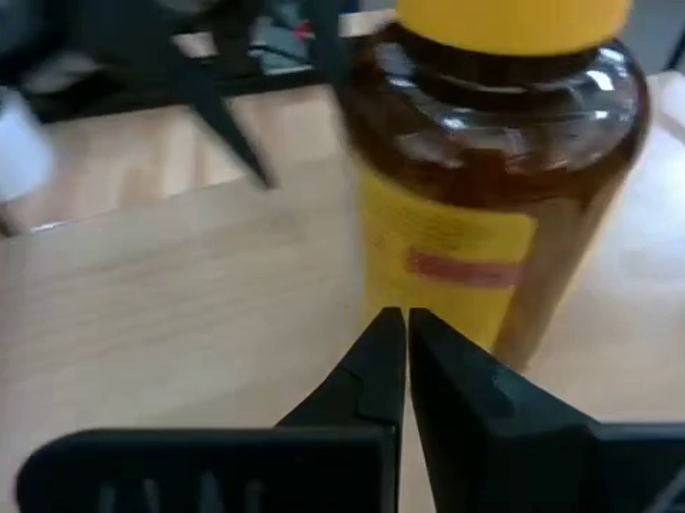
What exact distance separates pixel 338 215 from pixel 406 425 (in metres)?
0.106

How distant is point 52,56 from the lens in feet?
0.573

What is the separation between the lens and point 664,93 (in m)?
0.275

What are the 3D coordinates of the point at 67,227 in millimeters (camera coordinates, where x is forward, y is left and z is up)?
(236, 135, 14)

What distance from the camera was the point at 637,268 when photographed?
0.193 m

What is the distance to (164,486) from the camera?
3.5 centimetres

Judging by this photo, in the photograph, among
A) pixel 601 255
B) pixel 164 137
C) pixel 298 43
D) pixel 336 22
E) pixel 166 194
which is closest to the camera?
pixel 336 22

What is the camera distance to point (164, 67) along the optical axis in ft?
0.540

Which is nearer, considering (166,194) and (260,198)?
(260,198)

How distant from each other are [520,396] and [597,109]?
6.7 cm

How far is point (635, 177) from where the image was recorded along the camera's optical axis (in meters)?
0.228

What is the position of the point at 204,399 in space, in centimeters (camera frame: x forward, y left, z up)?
(17.2, 5.0, -5.2)

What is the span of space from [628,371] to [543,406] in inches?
5.12

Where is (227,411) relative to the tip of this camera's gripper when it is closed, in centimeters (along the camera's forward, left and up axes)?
(6.0, 5.8, -3.7)

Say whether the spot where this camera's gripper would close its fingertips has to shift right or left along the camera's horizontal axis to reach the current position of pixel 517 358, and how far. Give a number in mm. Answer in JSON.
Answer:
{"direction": "right", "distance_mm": 44}

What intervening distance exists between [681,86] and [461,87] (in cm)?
27.3

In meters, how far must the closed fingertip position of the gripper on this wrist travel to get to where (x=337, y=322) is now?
0.083

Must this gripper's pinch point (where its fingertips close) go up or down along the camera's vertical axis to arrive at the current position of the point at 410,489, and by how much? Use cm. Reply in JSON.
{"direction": "down", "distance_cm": 5.5}

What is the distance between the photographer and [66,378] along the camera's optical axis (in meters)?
0.182

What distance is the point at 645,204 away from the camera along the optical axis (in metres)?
0.216

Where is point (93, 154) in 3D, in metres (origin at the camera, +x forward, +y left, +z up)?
(0.523, 0.272, 0.112)

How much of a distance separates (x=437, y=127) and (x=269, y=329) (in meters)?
0.118

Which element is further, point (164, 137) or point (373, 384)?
point (164, 137)

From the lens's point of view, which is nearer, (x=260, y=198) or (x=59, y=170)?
(x=260, y=198)

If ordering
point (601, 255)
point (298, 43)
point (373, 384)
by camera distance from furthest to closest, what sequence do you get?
point (298, 43) → point (601, 255) → point (373, 384)

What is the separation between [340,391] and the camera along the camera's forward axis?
2.65 inches

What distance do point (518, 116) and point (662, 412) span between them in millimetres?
126
